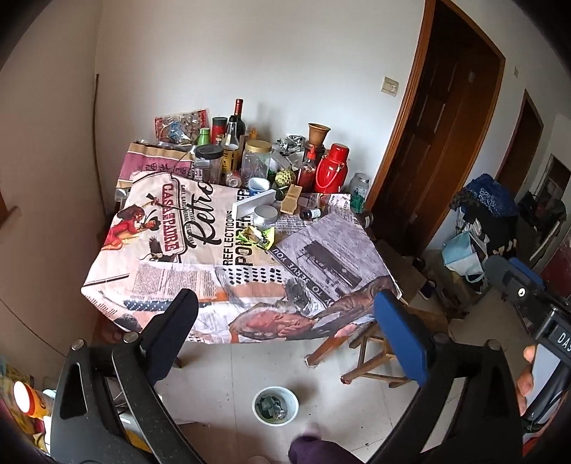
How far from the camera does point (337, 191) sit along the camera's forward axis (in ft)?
2.419

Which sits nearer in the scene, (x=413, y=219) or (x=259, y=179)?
(x=259, y=179)

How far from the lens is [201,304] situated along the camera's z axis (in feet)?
1.250

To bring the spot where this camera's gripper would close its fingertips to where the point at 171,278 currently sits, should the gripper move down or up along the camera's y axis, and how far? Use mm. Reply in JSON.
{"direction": "down", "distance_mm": 66}

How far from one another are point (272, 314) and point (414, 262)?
160.3cm

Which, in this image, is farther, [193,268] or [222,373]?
[222,373]

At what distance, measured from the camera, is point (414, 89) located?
781mm

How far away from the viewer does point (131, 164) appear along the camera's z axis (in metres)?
0.560

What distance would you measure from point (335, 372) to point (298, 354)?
8.37 inches

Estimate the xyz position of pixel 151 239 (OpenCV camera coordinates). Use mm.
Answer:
(-329, 21, 472)

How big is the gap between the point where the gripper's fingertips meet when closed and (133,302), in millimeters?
388

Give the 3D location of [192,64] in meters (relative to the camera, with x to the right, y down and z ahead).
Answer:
(-0.363, -0.652, 0.624)

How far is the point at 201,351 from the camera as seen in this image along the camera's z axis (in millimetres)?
880

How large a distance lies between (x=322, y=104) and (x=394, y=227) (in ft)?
4.901

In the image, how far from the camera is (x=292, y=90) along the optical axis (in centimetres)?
77.7

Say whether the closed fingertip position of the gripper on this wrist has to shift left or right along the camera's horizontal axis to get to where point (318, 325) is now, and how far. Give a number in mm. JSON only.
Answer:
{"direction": "right", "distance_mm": 81}

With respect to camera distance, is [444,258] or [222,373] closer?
[222,373]

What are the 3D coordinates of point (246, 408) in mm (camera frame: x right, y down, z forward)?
(-168, 772, 717)

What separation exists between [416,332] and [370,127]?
3.537ft

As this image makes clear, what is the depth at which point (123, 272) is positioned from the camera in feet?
1.256

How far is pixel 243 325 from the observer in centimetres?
43.7

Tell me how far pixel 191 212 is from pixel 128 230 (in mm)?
187

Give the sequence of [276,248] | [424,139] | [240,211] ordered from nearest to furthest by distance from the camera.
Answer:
[276,248]
[240,211]
[424,139]

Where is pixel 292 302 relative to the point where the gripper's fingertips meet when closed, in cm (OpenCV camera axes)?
(1.4, 10.8, 29.3)

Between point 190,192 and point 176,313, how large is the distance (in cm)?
58.8

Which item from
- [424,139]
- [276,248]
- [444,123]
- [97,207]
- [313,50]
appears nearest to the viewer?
[276,248]

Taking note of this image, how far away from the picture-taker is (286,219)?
2.079 ft
